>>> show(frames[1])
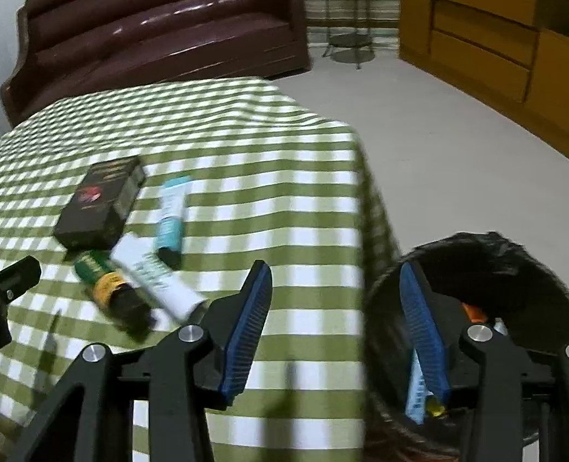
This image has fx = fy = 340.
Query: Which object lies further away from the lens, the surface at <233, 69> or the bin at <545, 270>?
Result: the surface at <233, 69>
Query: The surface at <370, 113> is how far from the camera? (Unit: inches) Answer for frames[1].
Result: 54.4 inches
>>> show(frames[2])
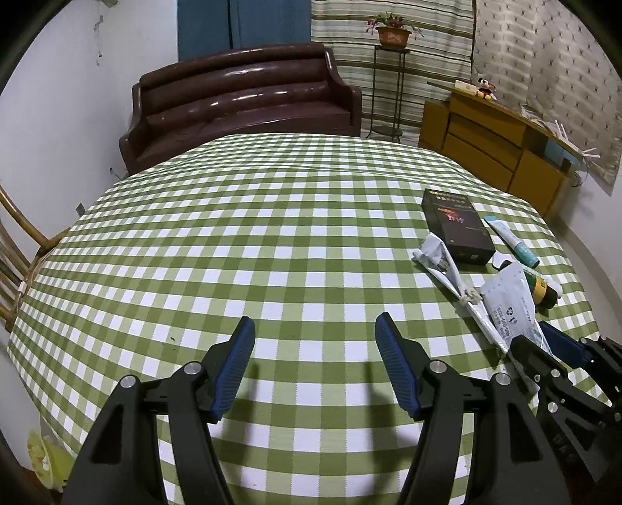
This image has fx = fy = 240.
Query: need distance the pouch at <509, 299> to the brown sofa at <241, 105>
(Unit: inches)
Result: 77.9 inches
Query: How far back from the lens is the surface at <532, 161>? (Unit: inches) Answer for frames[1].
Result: 39.8 inches
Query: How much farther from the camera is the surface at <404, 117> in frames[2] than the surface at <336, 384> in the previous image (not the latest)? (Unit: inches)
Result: 63.9 inches
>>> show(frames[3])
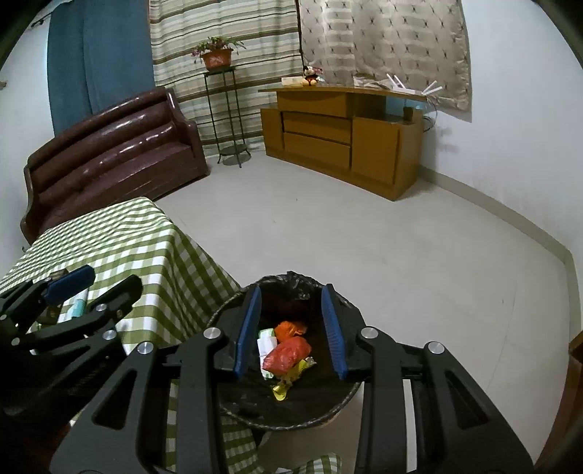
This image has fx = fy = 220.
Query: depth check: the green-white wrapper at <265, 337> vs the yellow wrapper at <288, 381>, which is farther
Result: the green-white wrapper
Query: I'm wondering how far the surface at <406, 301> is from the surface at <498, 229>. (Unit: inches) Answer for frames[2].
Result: 6.1 inches
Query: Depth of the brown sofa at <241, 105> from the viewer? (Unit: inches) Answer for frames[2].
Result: 59.1 inches
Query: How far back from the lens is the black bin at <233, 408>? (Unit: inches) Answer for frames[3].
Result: 7.6 inches
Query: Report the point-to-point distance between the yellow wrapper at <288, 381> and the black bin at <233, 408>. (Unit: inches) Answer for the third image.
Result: 4.1 inches
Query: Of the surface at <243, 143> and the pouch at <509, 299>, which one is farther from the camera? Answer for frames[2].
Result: the surface at <243, 143>
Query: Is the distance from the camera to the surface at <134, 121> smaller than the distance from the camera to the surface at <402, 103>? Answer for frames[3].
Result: nope
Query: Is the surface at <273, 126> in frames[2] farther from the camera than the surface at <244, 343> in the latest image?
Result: yep
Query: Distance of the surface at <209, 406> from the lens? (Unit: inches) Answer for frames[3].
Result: 1.7 inches
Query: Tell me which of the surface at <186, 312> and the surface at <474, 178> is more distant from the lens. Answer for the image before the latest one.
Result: the surface at <474, 178>
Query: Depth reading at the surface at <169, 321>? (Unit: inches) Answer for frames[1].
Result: 6.7 inches
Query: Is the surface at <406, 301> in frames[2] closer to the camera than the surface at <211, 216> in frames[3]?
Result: yep
